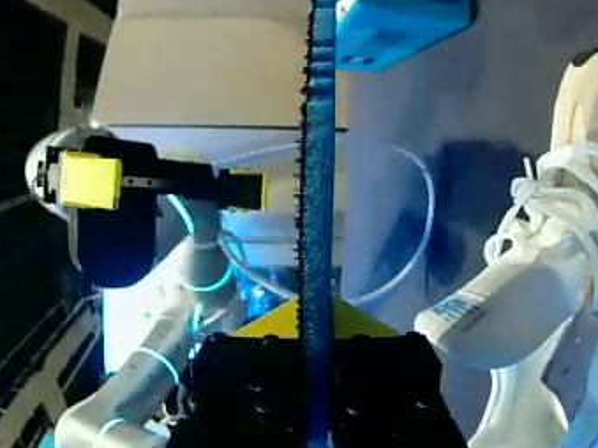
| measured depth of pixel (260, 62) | 1801 millimetres |
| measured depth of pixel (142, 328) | 1833 millimetres |
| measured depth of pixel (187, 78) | 1758 millimetres |
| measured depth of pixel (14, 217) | 3811 millimetres |
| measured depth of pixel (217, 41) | 1785 millimetres |
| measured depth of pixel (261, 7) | 1801 millimetres |
